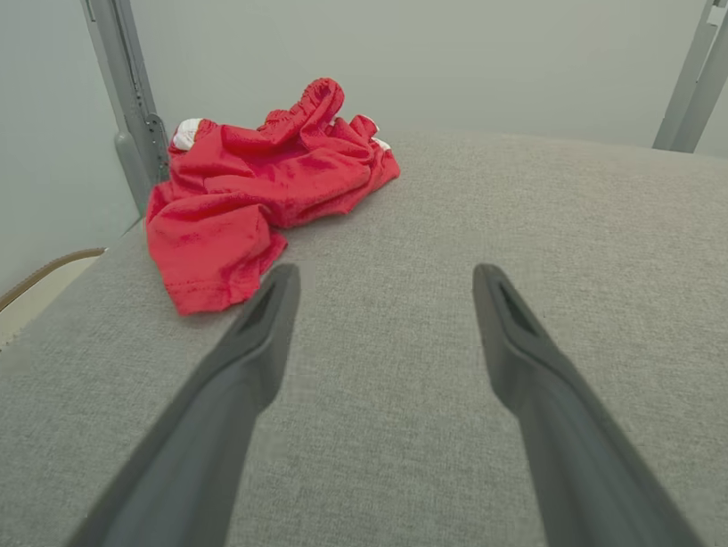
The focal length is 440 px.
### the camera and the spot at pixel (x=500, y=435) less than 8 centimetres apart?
No.

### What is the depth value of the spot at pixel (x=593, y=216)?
32.9 centimetres.

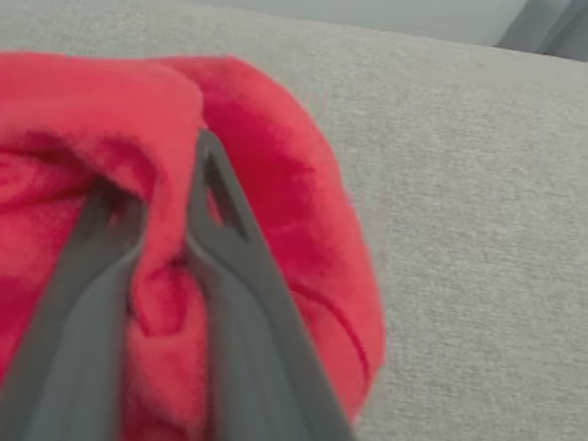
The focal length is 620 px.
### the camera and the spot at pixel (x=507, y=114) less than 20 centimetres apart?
No.

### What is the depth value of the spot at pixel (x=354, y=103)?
35.4 centimetres.

